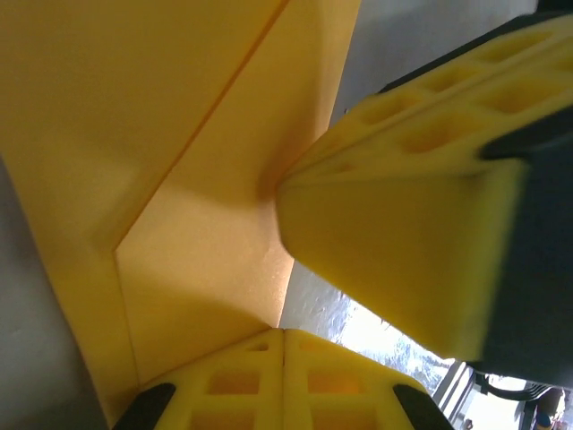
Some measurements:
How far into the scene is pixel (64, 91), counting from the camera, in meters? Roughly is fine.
roughly 0.05 m

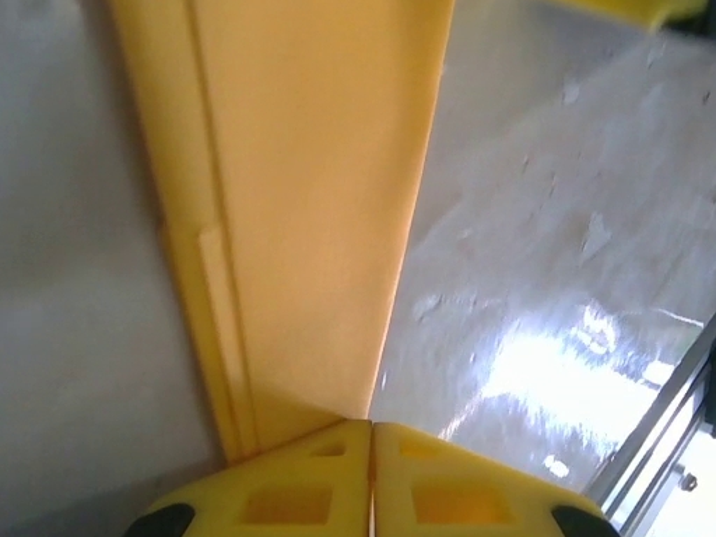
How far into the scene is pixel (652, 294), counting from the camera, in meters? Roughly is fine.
roughly 0.18 m

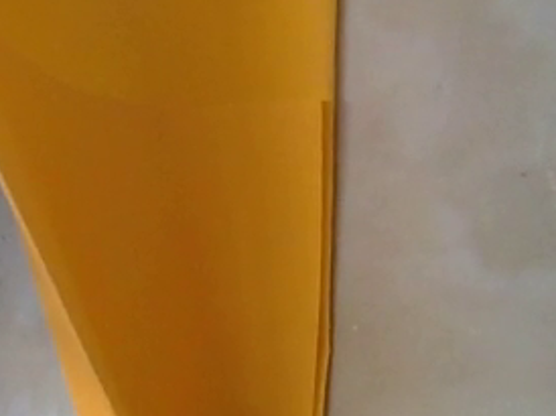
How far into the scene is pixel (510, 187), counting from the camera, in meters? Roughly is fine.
roughly 0.07 m

